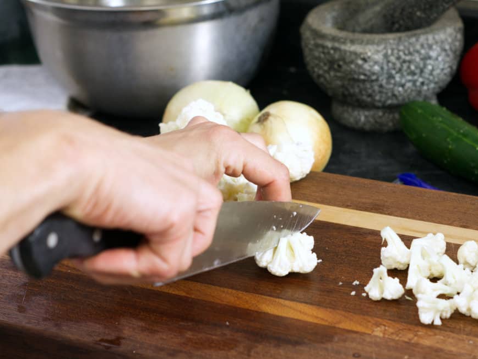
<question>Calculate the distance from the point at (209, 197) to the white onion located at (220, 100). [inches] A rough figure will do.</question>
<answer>12 in</answer>
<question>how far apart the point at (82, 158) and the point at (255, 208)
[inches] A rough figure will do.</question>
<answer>8 in</answer>
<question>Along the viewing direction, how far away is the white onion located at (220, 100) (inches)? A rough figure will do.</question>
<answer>37 in</answer>
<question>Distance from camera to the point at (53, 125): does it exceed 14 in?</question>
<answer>yes</answer>
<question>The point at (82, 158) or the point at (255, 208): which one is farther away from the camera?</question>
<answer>the point at (255, 208)</answer>
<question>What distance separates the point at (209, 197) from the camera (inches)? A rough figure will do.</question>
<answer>26 in</answer>
